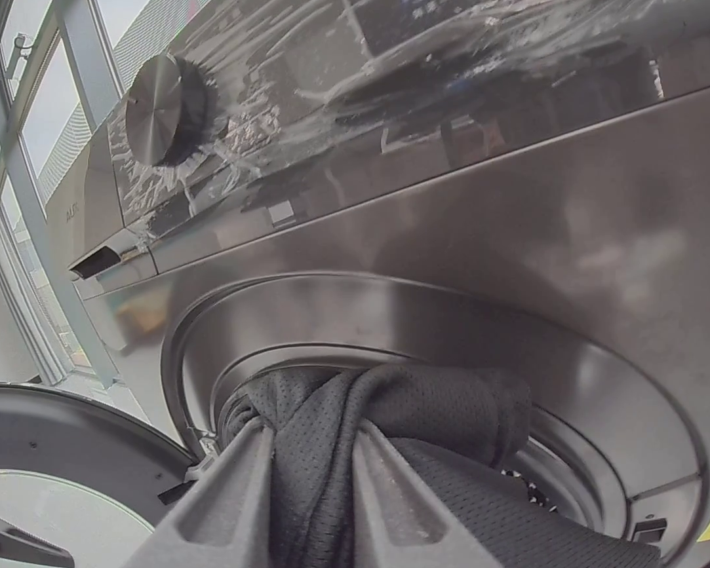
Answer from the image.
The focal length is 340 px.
The estimated depth of the spot at pixel (377, 143) from the camera is 12cm.
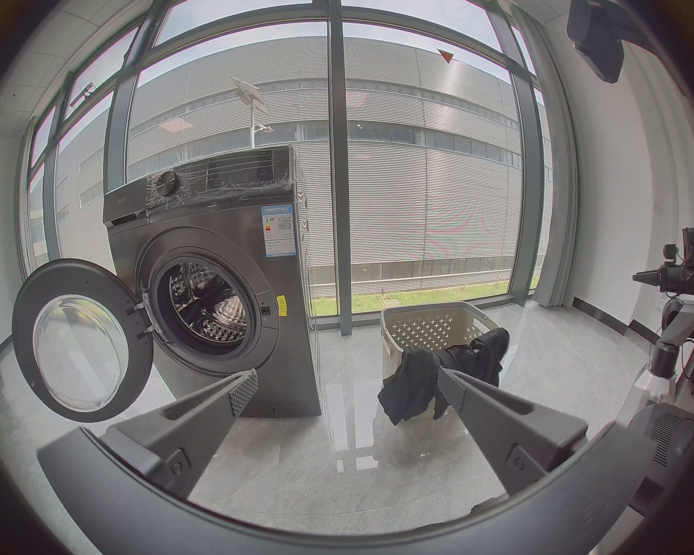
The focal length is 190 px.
The estimated depth of the spot at pixel (382, 429) from the camera is 57cm.
